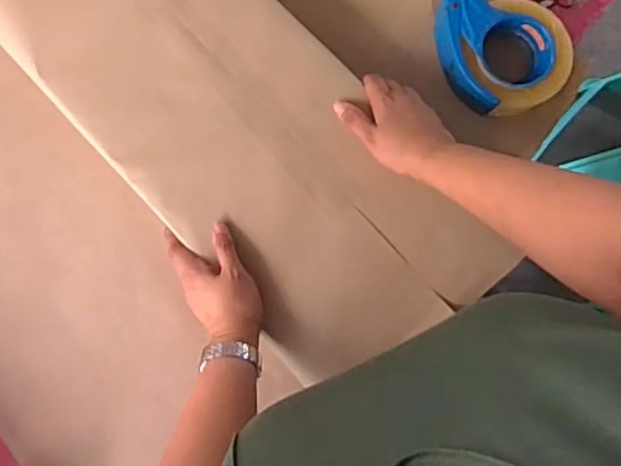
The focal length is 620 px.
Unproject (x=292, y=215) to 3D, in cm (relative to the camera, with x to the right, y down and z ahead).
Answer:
(-2.2, -2.2, 64.5)

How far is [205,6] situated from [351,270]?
1.068ft

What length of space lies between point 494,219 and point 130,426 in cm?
44.8

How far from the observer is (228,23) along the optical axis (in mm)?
655

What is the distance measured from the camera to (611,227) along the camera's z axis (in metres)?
0.445

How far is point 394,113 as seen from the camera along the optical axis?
622 mm

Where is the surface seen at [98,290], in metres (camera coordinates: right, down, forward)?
(-0.244, 0.062, 0.701)

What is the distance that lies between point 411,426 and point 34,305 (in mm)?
524

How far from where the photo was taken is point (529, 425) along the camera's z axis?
0.935 ft

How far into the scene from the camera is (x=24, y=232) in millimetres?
701

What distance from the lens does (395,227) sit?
0.646m

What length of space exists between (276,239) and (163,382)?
21.3 cm

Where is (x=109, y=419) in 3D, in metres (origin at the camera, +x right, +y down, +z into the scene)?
(-0.225, 0.200, 0.701)

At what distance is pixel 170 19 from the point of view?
0.645 m

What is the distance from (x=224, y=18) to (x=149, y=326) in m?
0.356

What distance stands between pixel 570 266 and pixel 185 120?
390 mm

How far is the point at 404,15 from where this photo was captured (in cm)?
71.6

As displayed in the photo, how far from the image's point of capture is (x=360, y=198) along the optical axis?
64.5 centimetres
